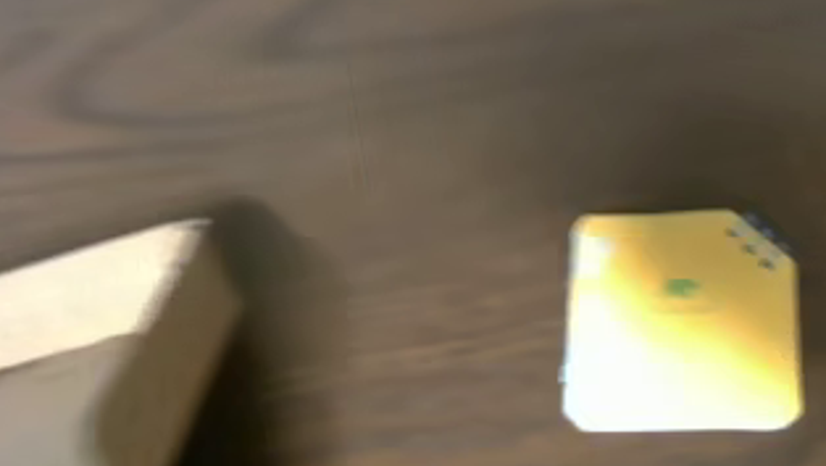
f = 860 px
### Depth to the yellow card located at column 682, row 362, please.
30.8 cm

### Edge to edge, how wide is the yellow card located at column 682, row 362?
8.1 cm

